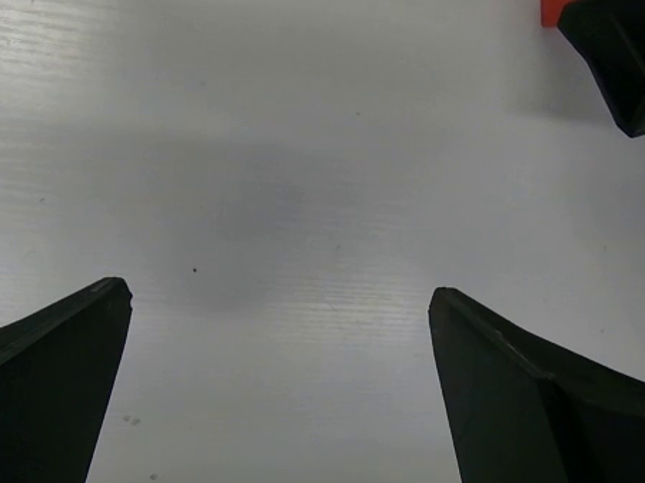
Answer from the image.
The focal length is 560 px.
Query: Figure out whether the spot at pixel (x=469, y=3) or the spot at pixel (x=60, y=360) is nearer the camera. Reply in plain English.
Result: Looking at the spot at pixel (x=60, y=360) and the spot at pixel (x=469, y=3), the camera sits closer to the spot at pixel (x=60, y=360).
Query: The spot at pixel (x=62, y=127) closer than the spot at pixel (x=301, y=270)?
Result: yes
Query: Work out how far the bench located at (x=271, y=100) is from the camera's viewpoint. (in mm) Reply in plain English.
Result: The image puts the bench located at (x=271, y=100) at a depth of 267 mm.
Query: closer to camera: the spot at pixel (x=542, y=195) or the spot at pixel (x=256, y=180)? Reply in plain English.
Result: The spot at pixel (x=542, y=195) and the spot at pixel (x=256, y=180) differ in depth, and the closer of them is the spot at pixel (x=256, y=180).
